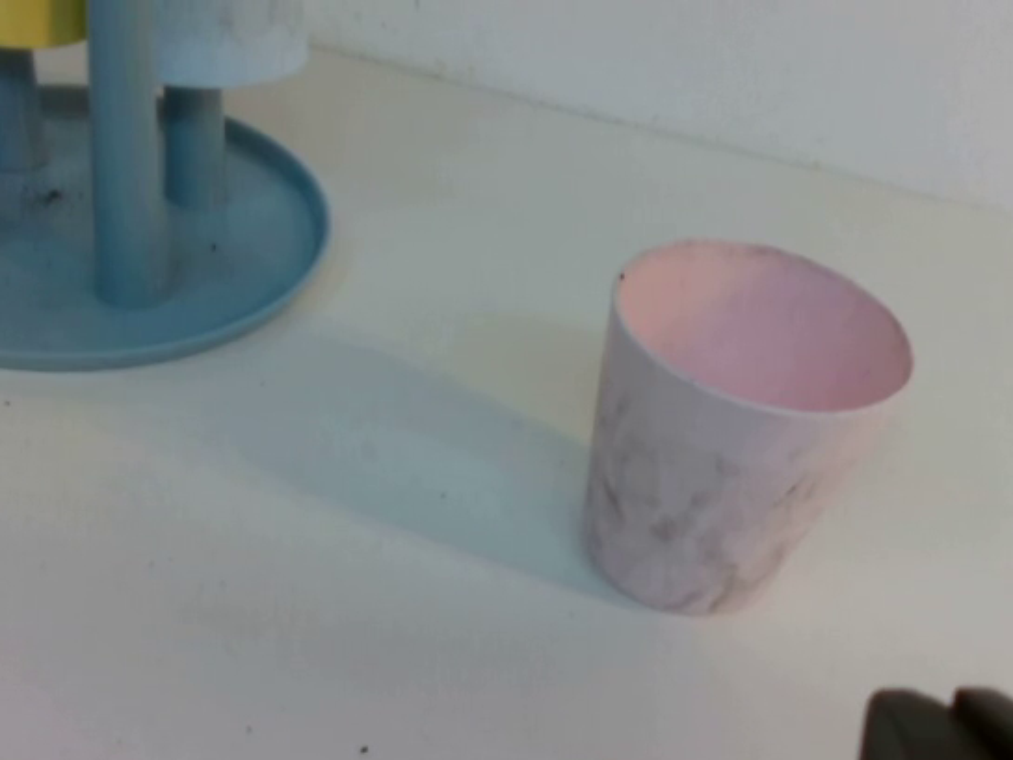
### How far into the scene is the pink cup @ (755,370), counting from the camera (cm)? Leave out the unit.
35.2

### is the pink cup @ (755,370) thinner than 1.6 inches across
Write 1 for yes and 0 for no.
0

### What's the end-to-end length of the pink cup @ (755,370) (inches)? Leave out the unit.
4.2

